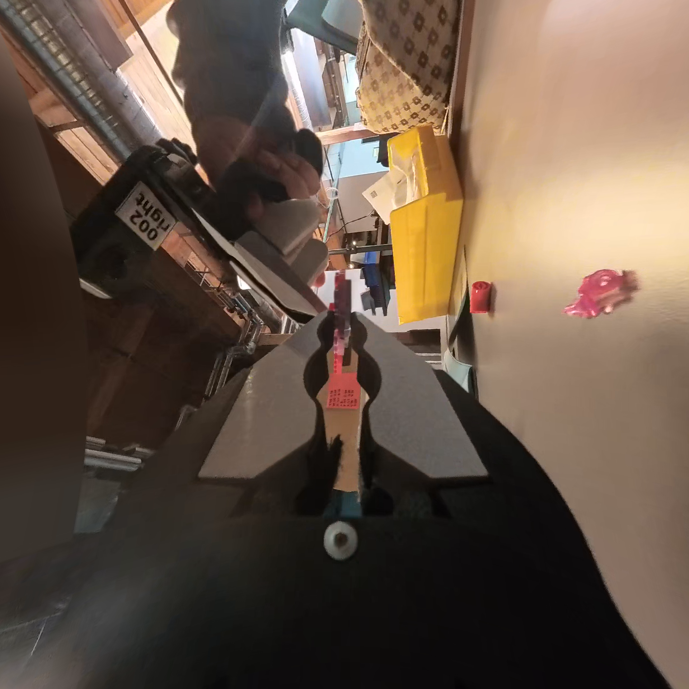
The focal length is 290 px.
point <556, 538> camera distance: 5.4 centimetres
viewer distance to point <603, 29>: 10.2 centimetres
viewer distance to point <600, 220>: 10.3 centimetres
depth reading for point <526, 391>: 17.3 centimetres
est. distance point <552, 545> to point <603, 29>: 16.5 centimetres
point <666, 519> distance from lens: 7.6 centimetres
